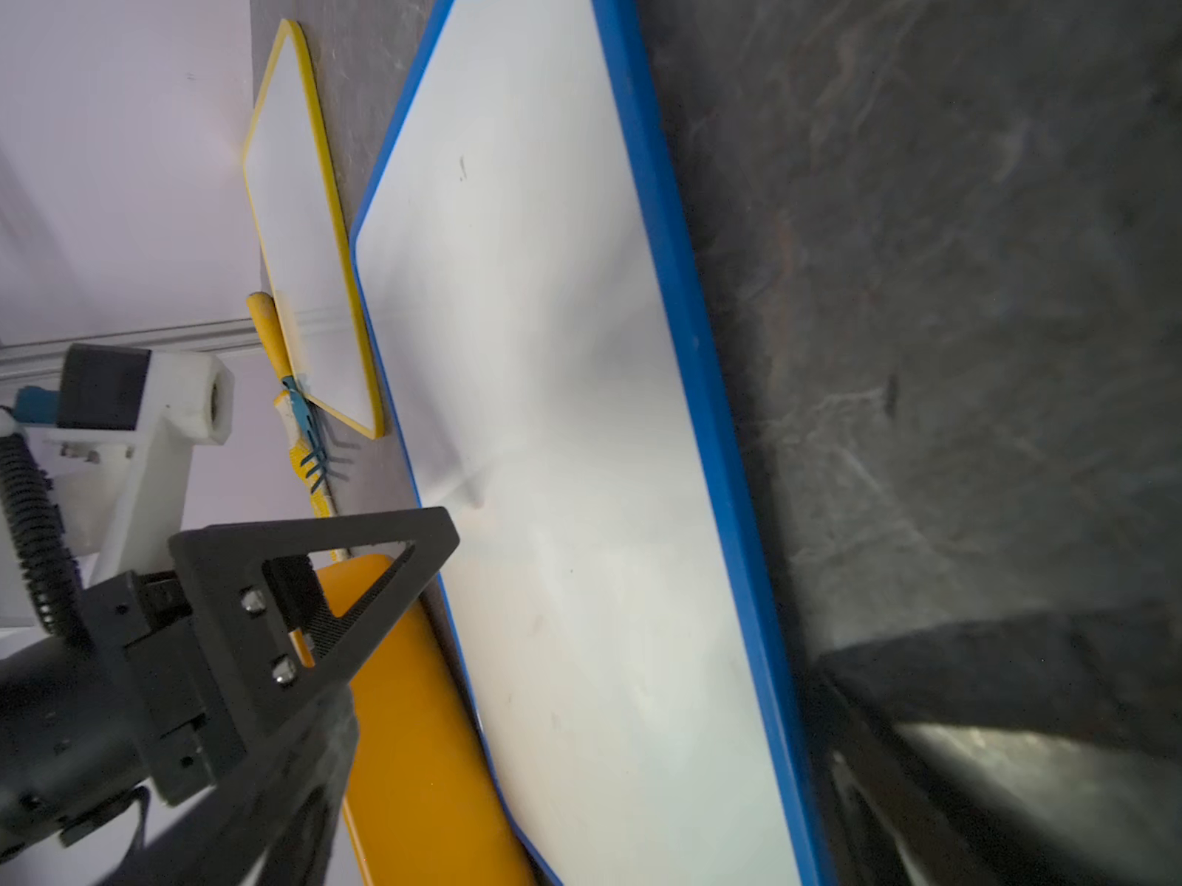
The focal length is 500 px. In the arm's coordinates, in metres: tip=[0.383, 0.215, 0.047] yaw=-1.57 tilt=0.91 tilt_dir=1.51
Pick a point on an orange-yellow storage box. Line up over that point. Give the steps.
Orange-yellow storage box: pixel (419, 728)
Where the gripper would land: (698, 630)
Gap right in the picture ≈ -0.149 m
Gap up in the picture ≈ -0.162 m
Picture right, in the arm's axes = (cos(yaw), sin(yaw)) = (cos(-1.57), sin(-1.57)) = (0.001, -1.000)
Picture up, in the arm's axes = (-sin(yaw), cos(yaw)) = (1.000, 0.001)
Move = gap right × picture right + gap up × picture up = -0.149 × (0.001, -1.000) + (-0.162) × (1.000, 0.001) = (-0.162, 0.149) m
New position = tip + move = (0.383, 0.215) + (-0.162, 0.149) = (0.221, 0.364) m
Distance to move = √((-0.162)² + 0.149²) = 0.220 m
Lined up before the move (within 0.02 m)? 0.220 ≥ 0.02, so no
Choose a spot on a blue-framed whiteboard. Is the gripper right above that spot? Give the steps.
Blue-framed whiteboard: pixel (555, 383)
Where the gripper would land: (698, 630)
Gap right in the picture ≈ -0.055 m
Gap up in the picture ≈ 0.042 m
Picture right, in the arm's axes = (cos(yaw), sin(yaw)) = (cos(-1.57), sin(-1.57)) = (0.001, -1.000)
Picture up, in the arm's axes = (-sin(yaw), cos(yaw)) = (1.000, 0.001)
Move = gap right × picture right + gap up × picture up = -0.055 × (0.001, -1.000) + 0.042 × (1.000, 0.001) = (0.042, 0.055) m
New position = tip + move = (0.383, 0.215) + (0.042, 0.055) = (0.425, 0.270) m
Distance to move = √(0.042² + 0.055²) = 0.069 m
Lined up (within 0.02 m)? 0.069 ≥ 0.02, so no
